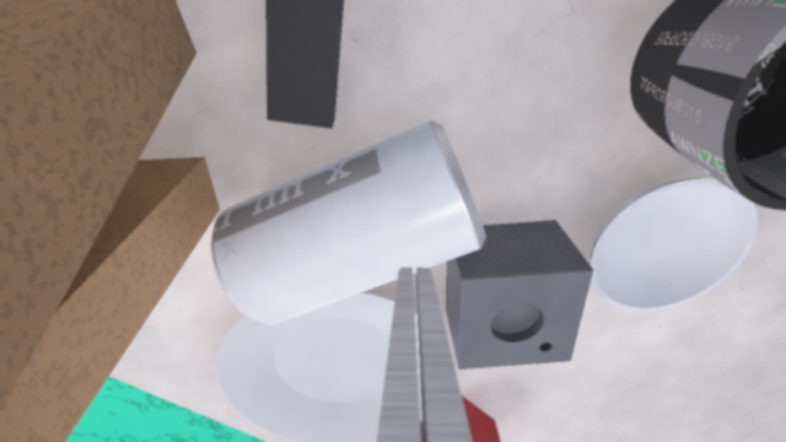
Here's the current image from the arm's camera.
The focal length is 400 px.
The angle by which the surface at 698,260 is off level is 49 degrees.
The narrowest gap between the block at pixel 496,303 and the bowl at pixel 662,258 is 1.2cm.
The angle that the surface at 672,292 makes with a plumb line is 29 degrees.
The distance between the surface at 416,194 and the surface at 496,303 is 8.6cm.
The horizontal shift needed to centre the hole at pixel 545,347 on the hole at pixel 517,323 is 2.8cm.
